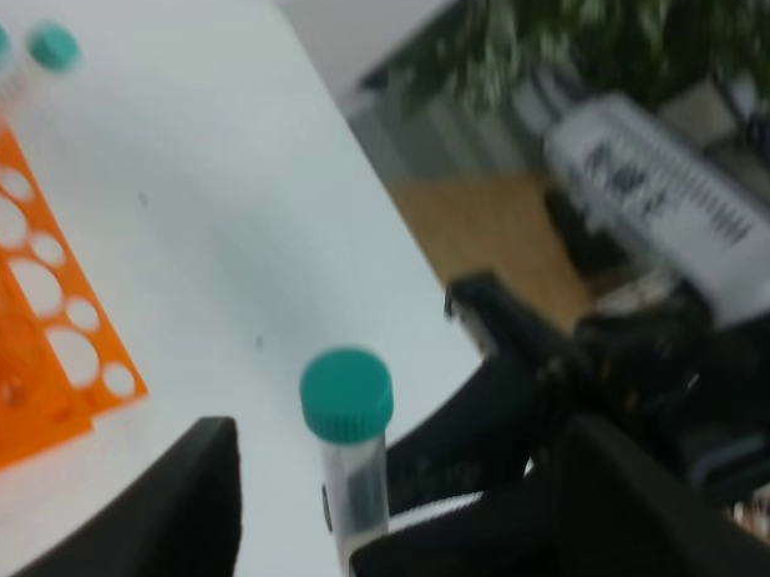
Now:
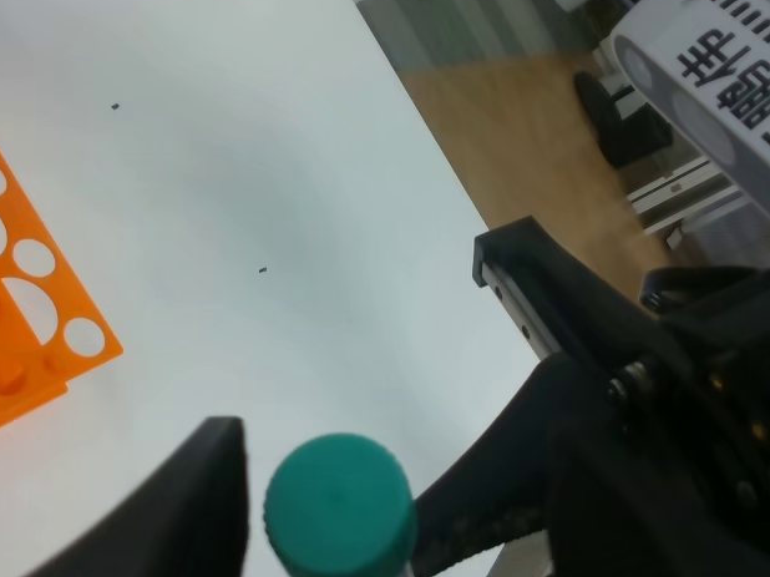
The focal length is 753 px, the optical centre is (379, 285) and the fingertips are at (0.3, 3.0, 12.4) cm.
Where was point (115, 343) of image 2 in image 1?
[142, 386]
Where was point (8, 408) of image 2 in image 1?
[57, 433]
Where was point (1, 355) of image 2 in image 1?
[53, 390]
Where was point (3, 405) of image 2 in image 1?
[53, 430]
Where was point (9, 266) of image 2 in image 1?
[64, 319]
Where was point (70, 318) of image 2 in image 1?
[108, 364]
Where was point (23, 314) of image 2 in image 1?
[63, 364]
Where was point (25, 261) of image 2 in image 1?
[73, 318]
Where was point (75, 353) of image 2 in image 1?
[111, 392]
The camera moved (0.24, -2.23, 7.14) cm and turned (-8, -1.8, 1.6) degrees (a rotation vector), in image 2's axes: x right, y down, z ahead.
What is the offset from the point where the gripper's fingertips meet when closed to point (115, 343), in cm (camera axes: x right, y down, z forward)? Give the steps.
Match in image 1: (142, 386)
Lens distortion: small
Corrected for the turn = (142, 386) rotated by (8, 1.8, -1.6) degrees = (171, 286)
Parallax in y = 286 - 343 = -57 px
Pixels from centre = 286 - 285 = 1 px
Depth = (focal length · move down - pixels from centre · move ahead) / parallax = (753 · (-2.23) - 1 · 7.14) / (-57) = (-1679.19 - 7.14) / (-57) = -1686.33 / (-57) = 29.6 cm
Right of the camera = (x - centre x) · depth / focal length = (115 - 379) · 29.6 / 753 = -10.4 cm
Down from the camera = (y - centre y) · depth / focal length = (343 - 285) · 29.6 / 753 = 2.3 cm
From the fingertips = (right, down, depth) - fingertips = (-10.4, 2.3, 29.6) - (0.3, 3.0, 12.4) = (-10.7, -0.7, 17.2) cm
Between the fingers? no
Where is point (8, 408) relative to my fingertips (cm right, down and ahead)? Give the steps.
Match in image 1: (57, 433)
Lens distortion: small
Corrected for the turn = (57, 433) rotated by (8, 1.8, -1.6) degrees = (93, 333)
Parallax in x = 93 - 8 = 85 px
Pixels from centre = 93 - 379 = -286 px
Depth = (focal length · move right - pixels from centre · move ahead) / parallax = (753 · 0.24 - (-286) · 7.14) / 85 = (180.72 - (-2042.04)) / 85 = 2222.76 / 85 = 26.2 cm
Right of the camera ≈ -12.7 cm
Down from the camera ≈ 4.2 cm
From the fingertips = (right, down, depth) - fingertips = (-12.7, 4.2, 26.2) - (0.3, 3.0, 12.4) = (-13.0, 1.2, 13.8) cm
Between the fingers? no
